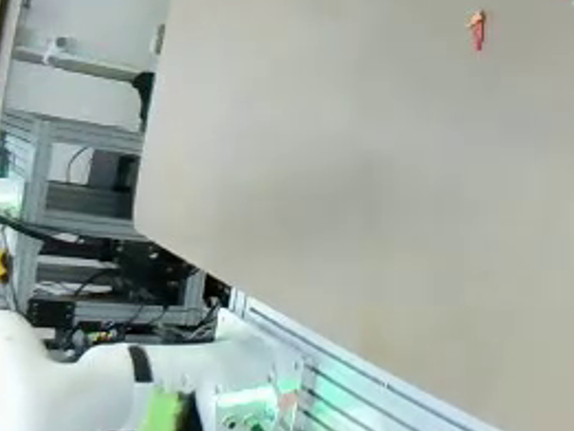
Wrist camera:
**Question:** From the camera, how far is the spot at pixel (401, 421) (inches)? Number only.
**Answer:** 33.6

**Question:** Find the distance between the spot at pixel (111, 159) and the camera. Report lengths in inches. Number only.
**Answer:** 123.2

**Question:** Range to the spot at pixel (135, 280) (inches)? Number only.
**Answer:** 110.3

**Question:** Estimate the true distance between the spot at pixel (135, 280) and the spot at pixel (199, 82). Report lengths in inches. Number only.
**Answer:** 73.5

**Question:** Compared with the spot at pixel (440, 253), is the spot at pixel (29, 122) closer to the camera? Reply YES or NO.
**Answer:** NO

